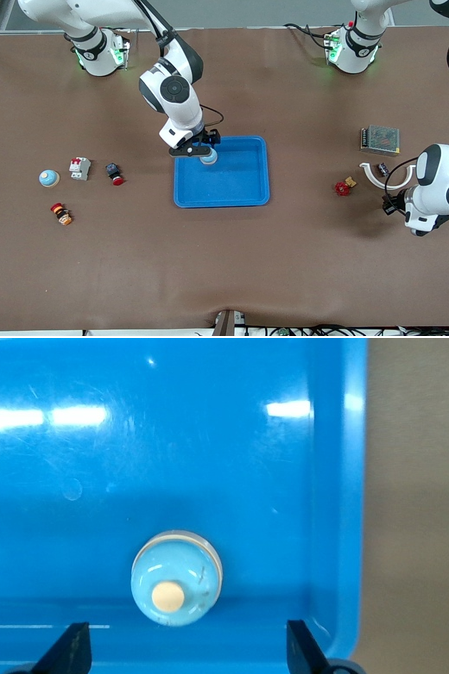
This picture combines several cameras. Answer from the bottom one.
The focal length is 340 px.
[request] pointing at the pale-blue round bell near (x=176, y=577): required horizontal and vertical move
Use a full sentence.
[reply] To point right at the pale-blue round bell near (x=176, y=577), I need to shift 1.0 cm to the left and 0.8 cm up.
